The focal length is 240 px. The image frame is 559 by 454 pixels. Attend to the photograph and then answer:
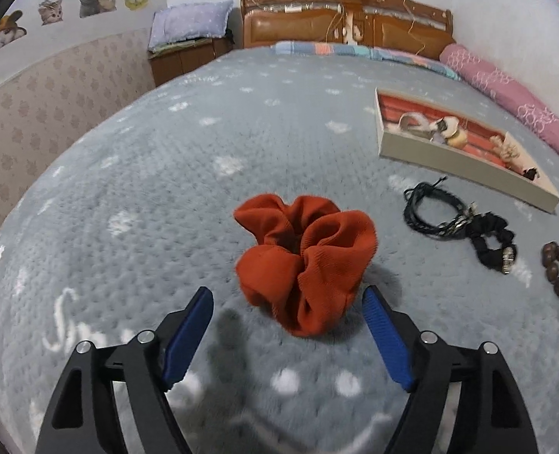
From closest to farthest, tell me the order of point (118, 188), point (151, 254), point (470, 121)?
point (151, 254) < point (118, 188) < point (470, 121)

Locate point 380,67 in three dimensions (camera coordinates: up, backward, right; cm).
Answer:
(74.1, -84.5, 46.0)

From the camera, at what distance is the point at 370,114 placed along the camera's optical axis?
0.357m

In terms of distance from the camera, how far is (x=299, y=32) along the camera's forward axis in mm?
1328

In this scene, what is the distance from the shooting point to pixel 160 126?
354 mm

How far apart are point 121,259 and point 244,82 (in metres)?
0.580

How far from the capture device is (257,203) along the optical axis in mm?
155

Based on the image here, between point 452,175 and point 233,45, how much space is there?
6.545 ft

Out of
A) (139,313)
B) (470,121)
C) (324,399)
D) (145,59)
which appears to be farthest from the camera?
(145,59)

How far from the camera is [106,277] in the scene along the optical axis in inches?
5.55

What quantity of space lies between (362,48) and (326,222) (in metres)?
1.584

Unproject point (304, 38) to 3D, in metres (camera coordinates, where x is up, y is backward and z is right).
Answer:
(1.407, -1.352, 0.171)

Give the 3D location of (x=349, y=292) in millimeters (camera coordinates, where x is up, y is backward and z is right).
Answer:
(-31, -107, 33)

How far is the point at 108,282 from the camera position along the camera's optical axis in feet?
0.453

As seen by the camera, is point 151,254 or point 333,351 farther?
point 151,254

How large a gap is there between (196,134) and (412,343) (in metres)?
0.339

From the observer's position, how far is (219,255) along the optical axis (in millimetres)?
160

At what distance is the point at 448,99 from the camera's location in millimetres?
533

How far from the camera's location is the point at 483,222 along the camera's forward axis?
0.532 ft

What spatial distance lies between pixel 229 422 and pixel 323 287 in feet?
0.263

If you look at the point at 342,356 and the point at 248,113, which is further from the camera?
the point at 248,113

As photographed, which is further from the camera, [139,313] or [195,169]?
[195,169]

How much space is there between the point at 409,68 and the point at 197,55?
1.442m
